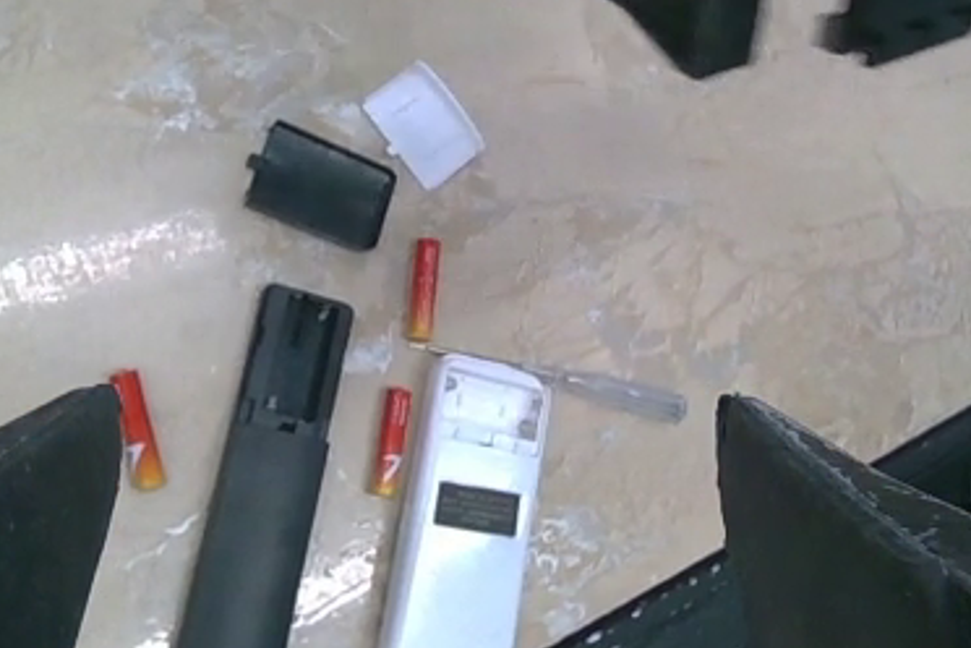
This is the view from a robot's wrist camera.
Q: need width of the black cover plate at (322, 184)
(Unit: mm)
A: 39 mm
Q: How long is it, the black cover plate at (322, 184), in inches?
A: 2.4 in
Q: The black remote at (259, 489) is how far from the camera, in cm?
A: 37.5 cm
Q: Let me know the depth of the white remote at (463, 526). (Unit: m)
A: 0.402 m
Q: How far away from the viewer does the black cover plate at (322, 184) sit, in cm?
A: 41.1 cm
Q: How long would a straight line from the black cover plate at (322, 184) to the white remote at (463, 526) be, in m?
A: 0.147 m
